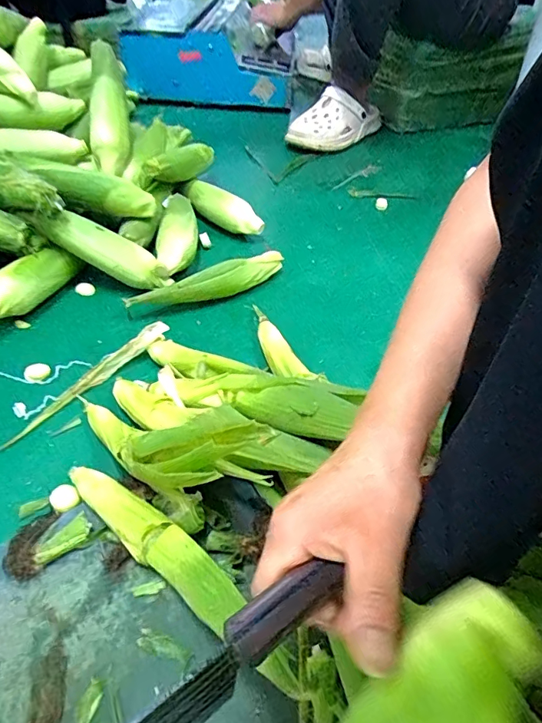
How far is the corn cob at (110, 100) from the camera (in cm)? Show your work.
Endpoints: (110, 45), (110, 175)
Physical size ≈ 21.1 cm
Apparent size = 175 − 45 = 130 px
Focal length ≈ 470 px
Distance from the camera = focal length × physical size ÷ apparent size = 470 × 21.1 ÷ 130 = 76.3 cm
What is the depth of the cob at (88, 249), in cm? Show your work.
Endpoints: (21, 213), (158, 288)
Physical size ≈ 22.2 cm
Apparent size = √((158 − 21)² + (288 − 213)²) = 156 px
Distance from the camera = focal length × physical size ÷ apparent size = 470 × 22.2 ÷ 156 = 66.9 cm
